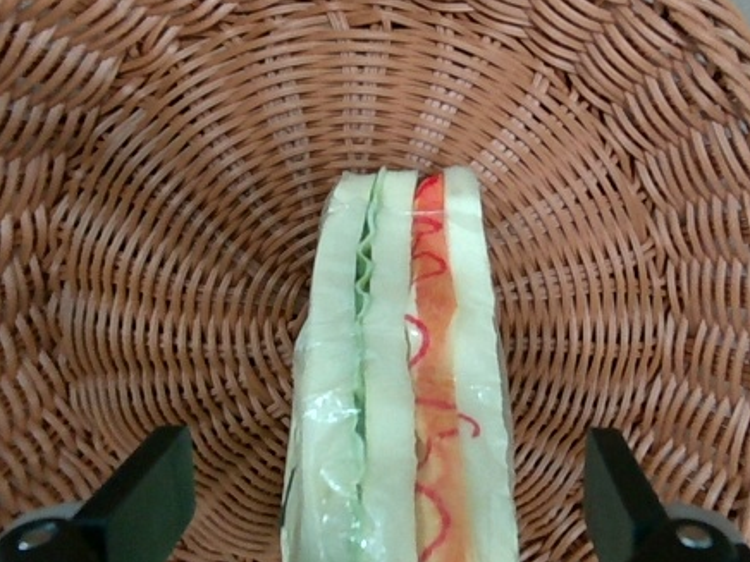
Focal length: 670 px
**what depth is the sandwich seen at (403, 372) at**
168 millimeters

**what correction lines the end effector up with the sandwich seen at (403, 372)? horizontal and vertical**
right 2 millimeters; up 15 millimeters

